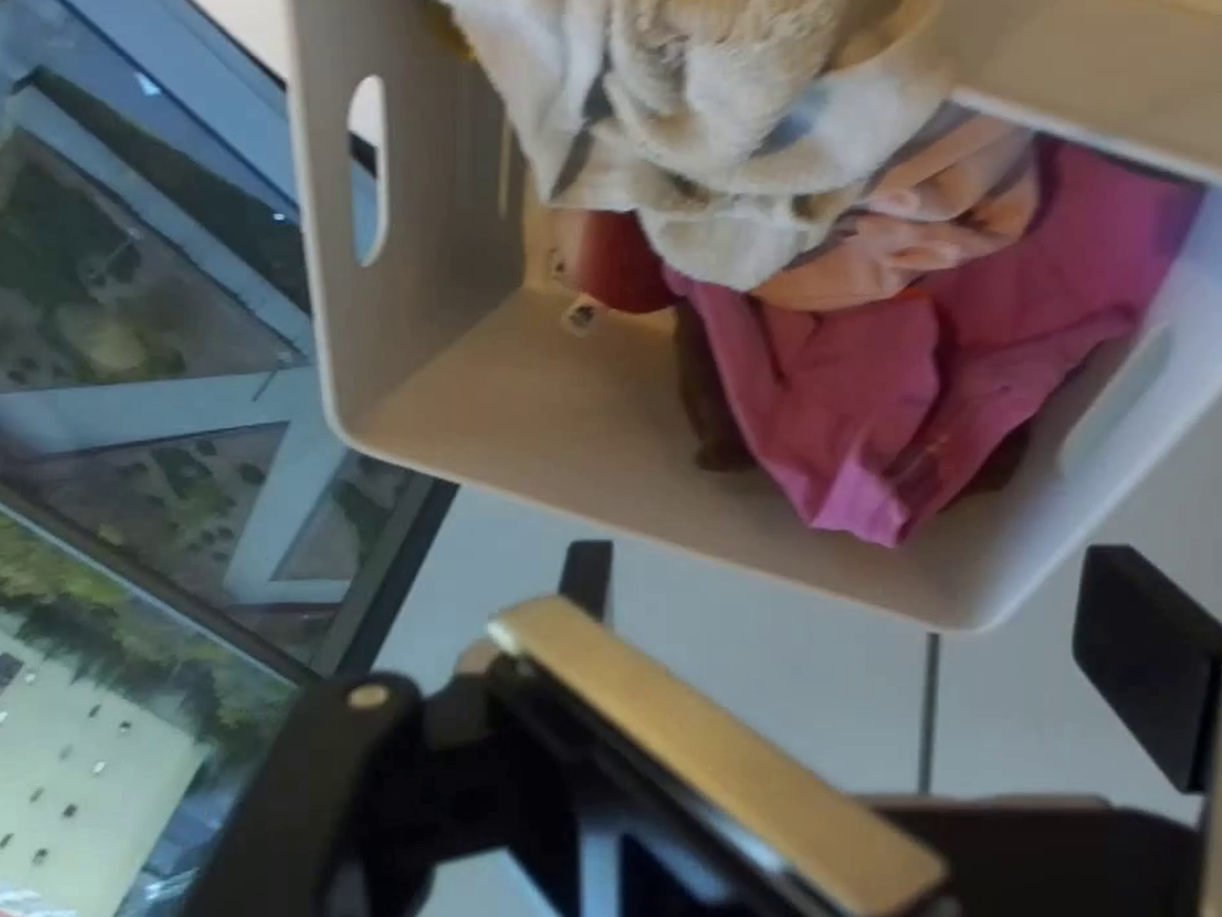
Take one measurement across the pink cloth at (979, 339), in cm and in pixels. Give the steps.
True span ~ 20.3 cm
Edge pixels: (738, 423), (1164, 276)
Apparent span = sqrt((1164 - 738)**2 + (423 - 276)**2) = 451 px
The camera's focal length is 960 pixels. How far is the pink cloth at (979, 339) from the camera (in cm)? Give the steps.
Distance from the camera = focal length * true span / apparent span = 960 * 20.3 / 451 = 43.2 cm
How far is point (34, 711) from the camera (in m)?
2.288
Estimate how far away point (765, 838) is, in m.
0.079
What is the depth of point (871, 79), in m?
0.319
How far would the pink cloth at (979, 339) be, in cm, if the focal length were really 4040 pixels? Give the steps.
Distance from the camera = focal length * true span / apparent span = 4040 * 20.3 / 451 = 181.8 cm
